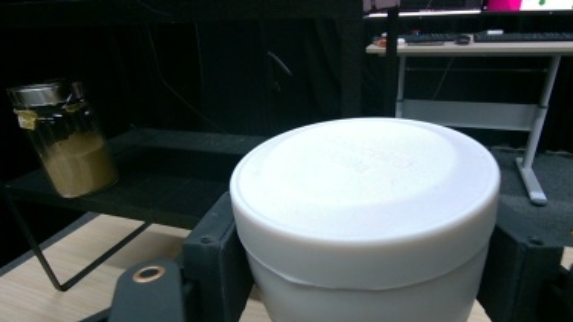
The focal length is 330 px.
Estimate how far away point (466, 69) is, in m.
1.827
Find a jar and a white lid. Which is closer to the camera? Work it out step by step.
Jar: at (57, 118), depth ≈ 29.9 cm
White lid: at (363, 195), depth ≈ 6.5 cm
Depths: 6.5 < 29.9
Closer: white lid
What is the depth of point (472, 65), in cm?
180.5
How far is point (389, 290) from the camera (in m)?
0.060
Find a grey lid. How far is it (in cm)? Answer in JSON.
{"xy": [51, 94], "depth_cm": 29.3}
